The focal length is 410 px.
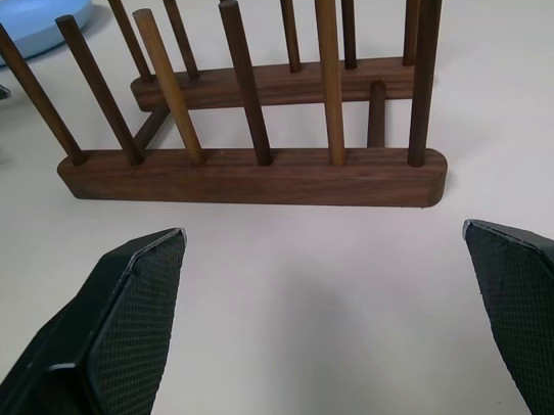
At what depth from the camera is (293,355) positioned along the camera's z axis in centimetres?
15.0

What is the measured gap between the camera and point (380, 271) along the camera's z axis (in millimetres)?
169

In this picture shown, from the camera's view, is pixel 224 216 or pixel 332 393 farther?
pixel 224 216

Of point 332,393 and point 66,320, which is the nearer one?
point 66,320

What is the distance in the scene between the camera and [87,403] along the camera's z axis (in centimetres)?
5.8

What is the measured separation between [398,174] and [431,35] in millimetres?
62

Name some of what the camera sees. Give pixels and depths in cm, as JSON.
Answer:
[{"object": "rack", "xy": [252, 169], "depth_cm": 20.6}]

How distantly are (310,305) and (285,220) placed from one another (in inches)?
2.06

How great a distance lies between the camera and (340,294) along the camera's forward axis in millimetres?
164

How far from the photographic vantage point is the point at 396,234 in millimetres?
182

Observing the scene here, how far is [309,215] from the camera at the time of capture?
20.3 centimetres

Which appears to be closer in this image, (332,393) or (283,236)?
(332,393)

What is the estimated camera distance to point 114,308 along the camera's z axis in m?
0.06

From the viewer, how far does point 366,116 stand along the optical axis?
258mm

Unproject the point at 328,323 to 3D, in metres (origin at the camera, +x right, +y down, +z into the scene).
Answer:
(0.020, 0.045, 0.156)

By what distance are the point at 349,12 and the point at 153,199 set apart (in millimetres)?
161

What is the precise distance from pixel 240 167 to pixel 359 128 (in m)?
0.09

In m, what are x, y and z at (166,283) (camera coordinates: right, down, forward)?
(-0.024, 0.016, 0.088)
